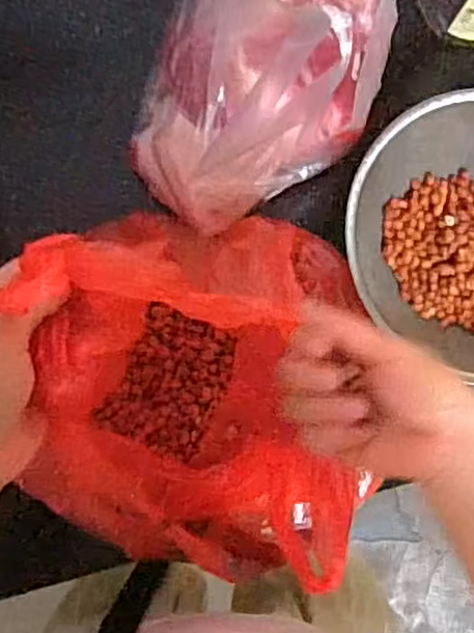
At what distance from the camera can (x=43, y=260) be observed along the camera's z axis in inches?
14.90

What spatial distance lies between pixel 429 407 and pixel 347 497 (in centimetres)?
12.5

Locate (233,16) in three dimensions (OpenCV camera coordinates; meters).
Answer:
(0.001, -0.214, 0.519)

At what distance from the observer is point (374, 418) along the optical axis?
1.243ft

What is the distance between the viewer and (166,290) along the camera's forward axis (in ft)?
1.37

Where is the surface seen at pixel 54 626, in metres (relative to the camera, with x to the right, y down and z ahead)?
(-0.167, 0.290, 0.668)

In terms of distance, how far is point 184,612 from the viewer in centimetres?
59.0

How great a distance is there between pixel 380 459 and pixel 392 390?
0.136ft

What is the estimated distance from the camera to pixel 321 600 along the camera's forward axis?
626 mm

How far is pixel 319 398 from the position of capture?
1.281ft

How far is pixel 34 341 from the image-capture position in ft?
1.26

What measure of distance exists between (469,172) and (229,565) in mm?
404

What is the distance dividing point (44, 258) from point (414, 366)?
202 millimetres

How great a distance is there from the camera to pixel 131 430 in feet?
1.85

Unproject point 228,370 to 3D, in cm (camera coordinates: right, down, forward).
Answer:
(-0.4, 4.3, 54.6)

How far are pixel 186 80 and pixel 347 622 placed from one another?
1.574ft

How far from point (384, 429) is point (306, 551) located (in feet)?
0.41

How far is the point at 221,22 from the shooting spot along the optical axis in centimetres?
53.0
